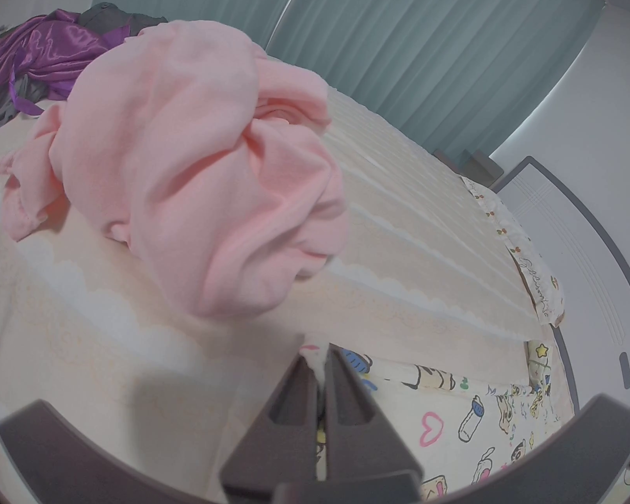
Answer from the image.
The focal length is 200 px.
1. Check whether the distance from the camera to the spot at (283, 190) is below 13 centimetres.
yes
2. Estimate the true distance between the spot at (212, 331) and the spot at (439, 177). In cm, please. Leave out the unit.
72.6
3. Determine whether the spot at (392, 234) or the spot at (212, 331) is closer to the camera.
spot at (212, 331)
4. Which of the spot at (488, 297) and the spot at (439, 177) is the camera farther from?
spot at (439, 177)
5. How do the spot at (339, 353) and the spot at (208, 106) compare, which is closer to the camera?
spot at (208, 106)
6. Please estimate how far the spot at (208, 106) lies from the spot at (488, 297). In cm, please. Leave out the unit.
35.6
